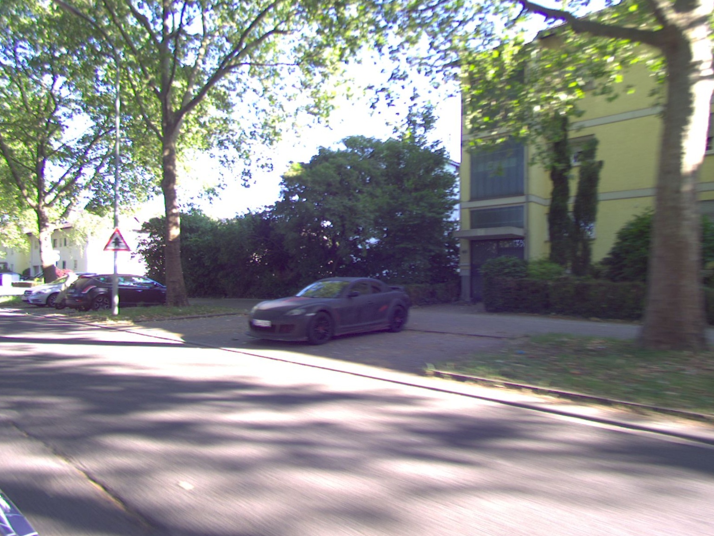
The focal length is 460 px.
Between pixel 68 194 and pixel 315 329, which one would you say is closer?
pixel 315 329

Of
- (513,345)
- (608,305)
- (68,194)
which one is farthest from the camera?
(68,194)

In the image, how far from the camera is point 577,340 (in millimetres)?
8601

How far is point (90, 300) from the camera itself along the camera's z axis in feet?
54.5

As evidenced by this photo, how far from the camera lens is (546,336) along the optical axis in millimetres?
8778

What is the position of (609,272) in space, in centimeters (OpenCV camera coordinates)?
(804, 14, 1474)

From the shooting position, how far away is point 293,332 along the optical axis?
29.0ft

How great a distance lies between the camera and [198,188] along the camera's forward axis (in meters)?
26.2

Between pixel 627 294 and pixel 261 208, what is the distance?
1655 centimetres

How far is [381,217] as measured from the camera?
1816cm

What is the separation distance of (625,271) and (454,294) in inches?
258

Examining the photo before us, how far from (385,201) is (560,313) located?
752 centimetres

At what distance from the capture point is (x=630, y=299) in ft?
39.2

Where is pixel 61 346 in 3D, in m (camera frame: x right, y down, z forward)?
(-6.10, 1.56, 9.56)

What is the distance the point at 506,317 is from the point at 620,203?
23.4 feet

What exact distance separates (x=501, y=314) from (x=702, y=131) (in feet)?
26.1

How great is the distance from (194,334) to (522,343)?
7.46 metres

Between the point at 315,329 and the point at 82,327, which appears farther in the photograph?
the point at 82,327

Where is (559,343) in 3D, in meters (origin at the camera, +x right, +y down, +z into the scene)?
(3.66, 1.32, 8.35)

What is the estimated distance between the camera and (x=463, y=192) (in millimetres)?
19219

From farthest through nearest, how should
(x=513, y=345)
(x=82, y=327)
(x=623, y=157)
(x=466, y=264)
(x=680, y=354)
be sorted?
(x=466, y=264) → (x=623, y=157) → (x=82, y=327) → (x=513, y=345) → (x=680, y=354)

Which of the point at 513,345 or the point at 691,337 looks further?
the point at 513,345

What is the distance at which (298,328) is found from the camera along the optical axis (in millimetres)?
8788
